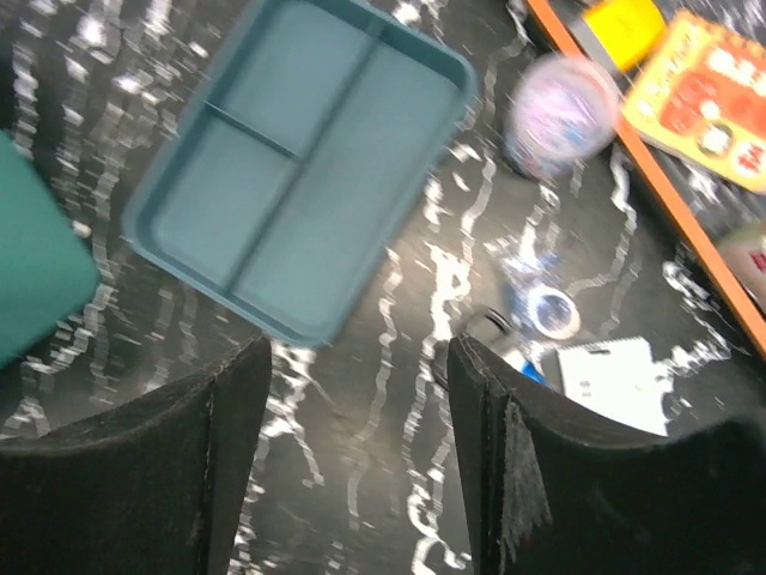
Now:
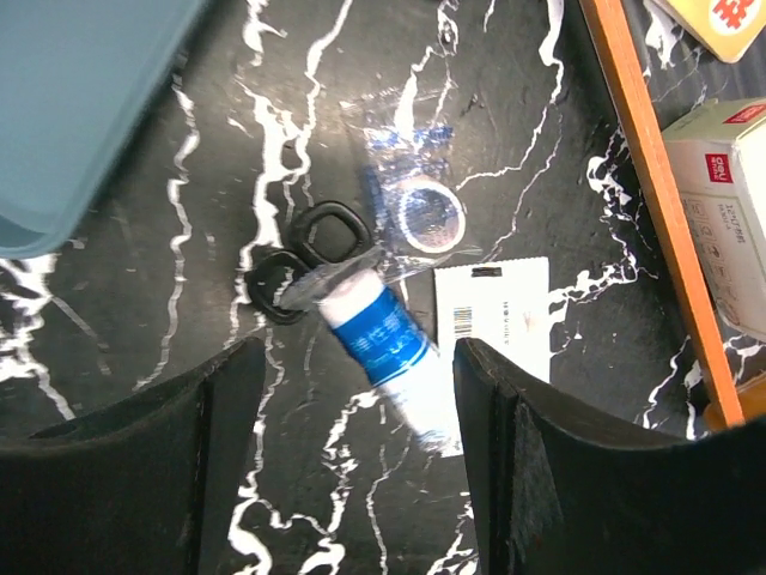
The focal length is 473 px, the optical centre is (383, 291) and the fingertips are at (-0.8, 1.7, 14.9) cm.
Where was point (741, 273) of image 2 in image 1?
out of view
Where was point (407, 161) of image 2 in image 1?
[533, 278]
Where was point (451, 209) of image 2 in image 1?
[567, 306]
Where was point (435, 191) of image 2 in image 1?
[553, 295]
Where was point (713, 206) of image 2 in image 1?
out of view
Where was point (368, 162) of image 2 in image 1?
[506, 281]
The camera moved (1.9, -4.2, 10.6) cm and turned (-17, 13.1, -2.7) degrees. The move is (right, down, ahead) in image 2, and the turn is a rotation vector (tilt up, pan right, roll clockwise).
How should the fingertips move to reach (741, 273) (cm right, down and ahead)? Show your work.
In image 1: out of view, so can't triangulate
Depth ≈ 21.3 cm
Right of the camera ≈ 16.4 cm
Down from the camera ≈ -0.8 cm
Offset = (right, down, depth) − fingertips = (16.4, -0.8, 21.3) − (-0.8, 1.7, 14.9) = (17.2, -2.5, 6.4) cm
Would the fingertips close on that exact spot? no
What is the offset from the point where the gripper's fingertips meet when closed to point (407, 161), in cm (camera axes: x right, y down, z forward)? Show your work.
In image 1: (533, 278)
Lens distortion: small
Corrected for the turn = (533, 278) rotated by (17, -13.1, 2.7) degrees = (428, 140)
Parallax in x = 428 − 407 = 21 px
Pixels from centre = 428 − 383 = 45 px
Depth = (focal length × move right − pixels from centre × move ahead) ÷ parallax = (473 × 1.9 − 45 × 10.6) ÷ 21 = (898.7 − 477) ÷ 21 = 421.7 ÷ 21 = 20.1 cm
Right of the camera = (x − centre x) × depth ÷ focal length = (407 − 383) × 20.1 ÷ 473 = 1.0 cm
Down from the camera = (y − centre y) × depth ÷ focal length = (161 − 291) × 20.1 ÷ 473 = -5.5 cm
Offset = (right, down, depth) − fingertips = (1.0, -5.5, 20.1) − (-0.8, 1.7, 14.9) = (1.8, -7.2, 5.2) cm
Would the fingertips close on that exact spot? no
